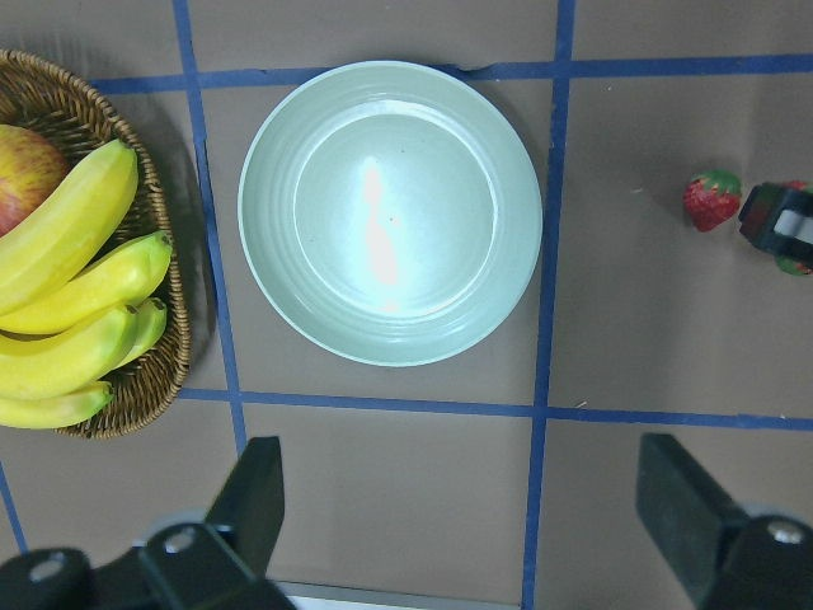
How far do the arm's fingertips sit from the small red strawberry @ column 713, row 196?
Close to 0.265 m.
